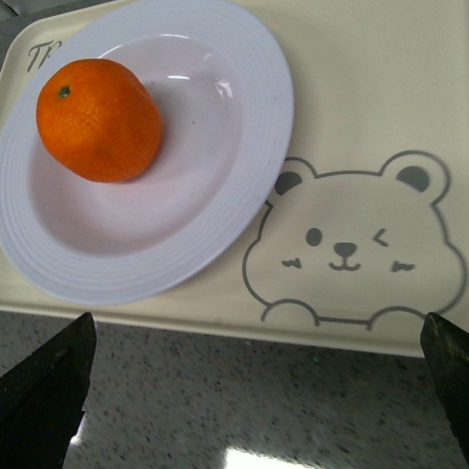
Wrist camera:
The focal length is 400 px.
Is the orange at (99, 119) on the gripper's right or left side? left
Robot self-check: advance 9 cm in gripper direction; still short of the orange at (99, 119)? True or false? true
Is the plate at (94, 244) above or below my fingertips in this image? above
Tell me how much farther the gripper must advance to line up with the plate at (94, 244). 14.5 cm
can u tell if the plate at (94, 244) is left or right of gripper left
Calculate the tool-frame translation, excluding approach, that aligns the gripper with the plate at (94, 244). left 8.9 cm / down 6.5 cm
